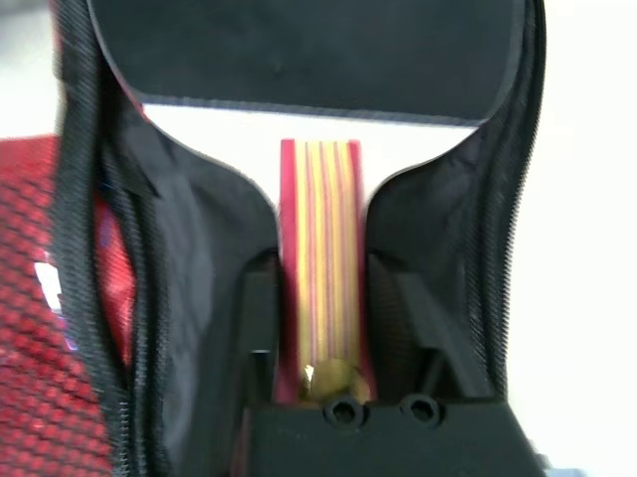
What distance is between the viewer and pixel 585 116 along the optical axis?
159mm

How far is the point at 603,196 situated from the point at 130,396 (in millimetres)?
190

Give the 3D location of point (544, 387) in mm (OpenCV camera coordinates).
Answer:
(86, 55, 144)

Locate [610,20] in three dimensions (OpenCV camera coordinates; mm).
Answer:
(126, -92, 165)

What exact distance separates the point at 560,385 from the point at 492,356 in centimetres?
3.1

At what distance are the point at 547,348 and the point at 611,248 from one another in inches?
1.89

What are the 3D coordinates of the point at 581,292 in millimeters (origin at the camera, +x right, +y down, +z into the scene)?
(104, 21, 150)

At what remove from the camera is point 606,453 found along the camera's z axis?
0.14 metres

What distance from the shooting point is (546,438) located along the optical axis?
0.14m

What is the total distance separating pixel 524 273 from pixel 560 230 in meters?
0.02

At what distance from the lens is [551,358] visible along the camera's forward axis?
14.6 cm

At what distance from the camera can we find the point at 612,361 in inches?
5.77

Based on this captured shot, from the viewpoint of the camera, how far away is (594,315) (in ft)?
0.49

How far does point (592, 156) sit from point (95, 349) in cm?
19.7

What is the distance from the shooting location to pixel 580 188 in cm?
15.6

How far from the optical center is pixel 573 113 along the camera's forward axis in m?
0.16

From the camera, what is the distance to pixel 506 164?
0.15 m
